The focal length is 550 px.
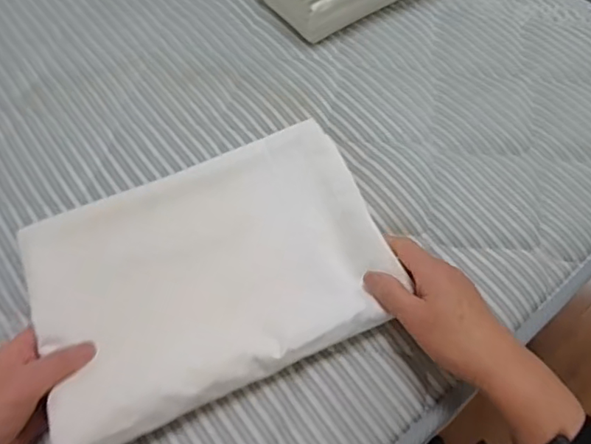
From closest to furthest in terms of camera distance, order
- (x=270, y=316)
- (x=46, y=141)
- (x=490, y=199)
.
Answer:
(x=270, y=316)
(x=490, y=199)
(x=46, y=141)

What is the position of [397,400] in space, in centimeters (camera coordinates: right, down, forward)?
(8.3, 14.1, 45.4)

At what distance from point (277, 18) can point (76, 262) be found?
361 mm

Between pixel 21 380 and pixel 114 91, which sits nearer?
pixel 21 380

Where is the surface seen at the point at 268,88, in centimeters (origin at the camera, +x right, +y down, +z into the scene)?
(-2.8, -14.5, 58.7)

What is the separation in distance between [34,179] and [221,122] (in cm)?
18.3

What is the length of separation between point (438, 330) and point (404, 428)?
9.5cm

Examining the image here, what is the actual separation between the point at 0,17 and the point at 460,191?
58.8cm

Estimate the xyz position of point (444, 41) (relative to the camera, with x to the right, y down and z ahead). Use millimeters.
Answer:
(178, -215, 624)

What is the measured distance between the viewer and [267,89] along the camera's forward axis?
58.7 centimetres

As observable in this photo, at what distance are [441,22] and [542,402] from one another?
1.493ft

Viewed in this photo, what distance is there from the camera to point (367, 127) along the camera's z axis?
1.827 ft

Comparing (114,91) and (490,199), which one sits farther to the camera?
(114,91)

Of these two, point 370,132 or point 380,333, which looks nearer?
point 380,333

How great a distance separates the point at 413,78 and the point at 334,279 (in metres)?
0.266

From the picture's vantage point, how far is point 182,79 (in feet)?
1.980

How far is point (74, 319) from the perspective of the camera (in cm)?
46.2

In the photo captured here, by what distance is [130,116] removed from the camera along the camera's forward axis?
1.916 feet

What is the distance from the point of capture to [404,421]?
0.449m

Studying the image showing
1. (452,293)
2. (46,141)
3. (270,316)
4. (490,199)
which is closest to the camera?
(452,293)

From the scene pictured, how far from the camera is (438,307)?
0.404 m

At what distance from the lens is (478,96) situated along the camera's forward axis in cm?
58.1

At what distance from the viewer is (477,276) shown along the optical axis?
1.605 feet
